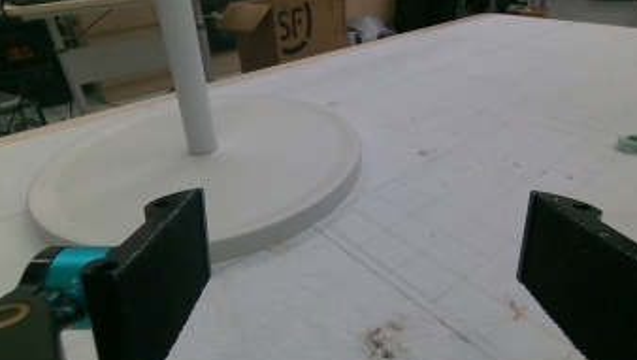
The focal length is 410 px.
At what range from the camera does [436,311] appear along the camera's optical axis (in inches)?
6.45

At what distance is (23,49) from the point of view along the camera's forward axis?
2.273 m

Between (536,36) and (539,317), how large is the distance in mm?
586

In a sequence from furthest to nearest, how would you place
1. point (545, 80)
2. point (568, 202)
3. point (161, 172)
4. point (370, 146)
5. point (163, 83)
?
1. point (163, 83)
2. point (545, 80)
3. point (370, 146)
4. point (161, 172)
5. point (568, 202)

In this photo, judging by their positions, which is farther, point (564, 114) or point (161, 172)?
point (564, 114)

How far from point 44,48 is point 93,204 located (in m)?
2.620

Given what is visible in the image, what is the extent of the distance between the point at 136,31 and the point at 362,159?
2401mm

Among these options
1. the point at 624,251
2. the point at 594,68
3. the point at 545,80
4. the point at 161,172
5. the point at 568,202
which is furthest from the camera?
the point at 594,68

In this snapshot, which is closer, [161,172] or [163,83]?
[161,172]

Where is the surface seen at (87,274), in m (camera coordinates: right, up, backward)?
(-0.036, -0.015, -0.064)

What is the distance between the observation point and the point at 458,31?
69.1cm

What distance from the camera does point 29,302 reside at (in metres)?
0.061

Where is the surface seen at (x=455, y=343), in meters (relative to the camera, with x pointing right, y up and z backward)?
(0.051, -0.061, -0.150)

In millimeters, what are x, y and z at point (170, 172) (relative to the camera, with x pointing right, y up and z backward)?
(-94, 5, -261)

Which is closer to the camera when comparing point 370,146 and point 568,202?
point 568,202

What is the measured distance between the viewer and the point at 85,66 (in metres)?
1.722

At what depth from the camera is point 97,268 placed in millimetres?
65

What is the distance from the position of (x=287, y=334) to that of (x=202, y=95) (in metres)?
0.166

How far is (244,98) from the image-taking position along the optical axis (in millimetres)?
375

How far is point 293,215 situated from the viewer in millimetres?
213

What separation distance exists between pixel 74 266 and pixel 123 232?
141mm

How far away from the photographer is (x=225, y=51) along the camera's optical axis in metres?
2.450

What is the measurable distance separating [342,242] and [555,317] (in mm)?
124
